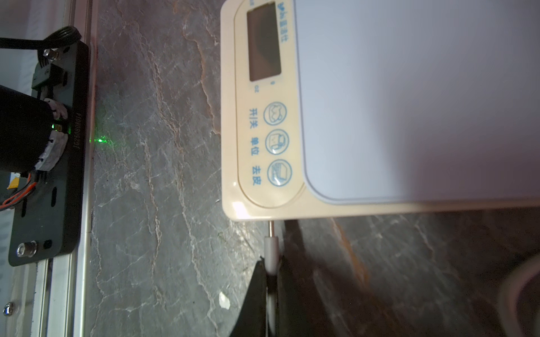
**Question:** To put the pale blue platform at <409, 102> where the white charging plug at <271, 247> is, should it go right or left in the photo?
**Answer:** left

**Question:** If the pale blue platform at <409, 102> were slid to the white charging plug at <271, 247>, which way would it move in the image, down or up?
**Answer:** down

